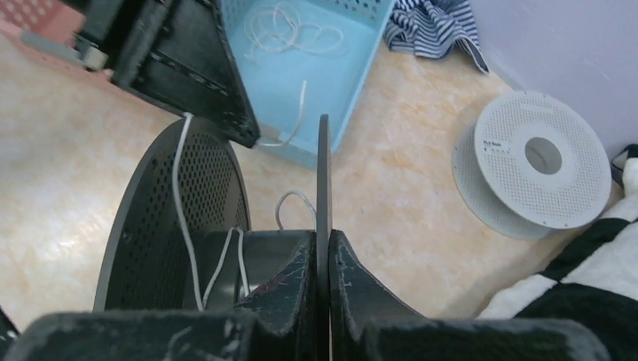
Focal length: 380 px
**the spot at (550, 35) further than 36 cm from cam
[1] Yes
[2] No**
[1] Yes

